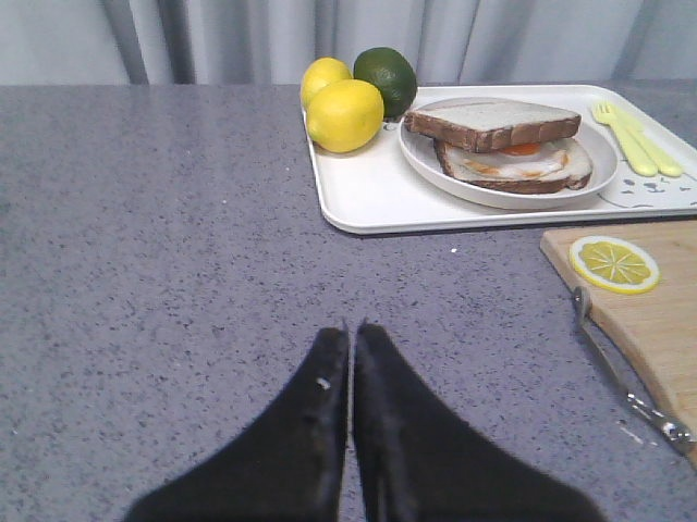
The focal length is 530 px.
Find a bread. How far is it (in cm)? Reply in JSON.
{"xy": [473, 124], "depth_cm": 44.5}
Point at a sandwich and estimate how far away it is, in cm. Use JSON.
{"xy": [497, 144], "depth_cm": 43.2}
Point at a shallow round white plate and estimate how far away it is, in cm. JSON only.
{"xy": [509, 201], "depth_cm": 42.7}
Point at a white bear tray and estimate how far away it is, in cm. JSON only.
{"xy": [371, 193], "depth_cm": 46.5}
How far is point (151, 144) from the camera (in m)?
0.523
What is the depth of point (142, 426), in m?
0.280
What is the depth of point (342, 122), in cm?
48.3
